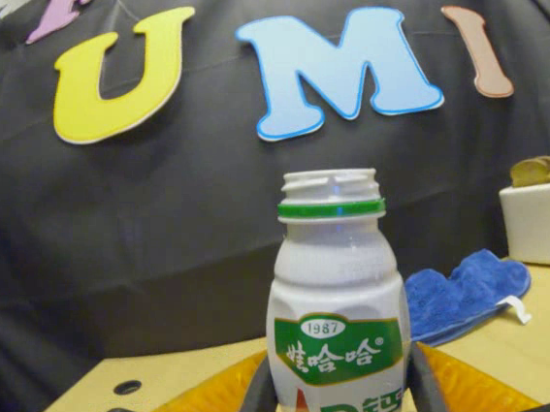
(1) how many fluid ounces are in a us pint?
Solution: 16 fluid ounces
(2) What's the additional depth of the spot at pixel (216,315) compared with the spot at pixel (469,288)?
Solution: Approximately 0.155 metres.
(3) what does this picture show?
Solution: it shows an open white bottle with a green label up close, in front of a black backdrop decorated with colourful letters.
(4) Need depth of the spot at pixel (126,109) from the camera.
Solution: Approximately 0.544 metres.
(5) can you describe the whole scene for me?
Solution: a white plastic bottle with a green label and no cap is right in front of the camera, between the gripper's fingers. behind it is a light wooden surface with a blue cloth and a white object holding something brown on the right. a black sheet hangs at the back with big colourful letters on it.
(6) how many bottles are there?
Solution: there's just one bottle.
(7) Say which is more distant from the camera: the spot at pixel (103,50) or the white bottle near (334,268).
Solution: The spot at pixel (103,50).
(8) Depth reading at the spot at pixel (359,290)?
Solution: Approximately 0.098 metres.
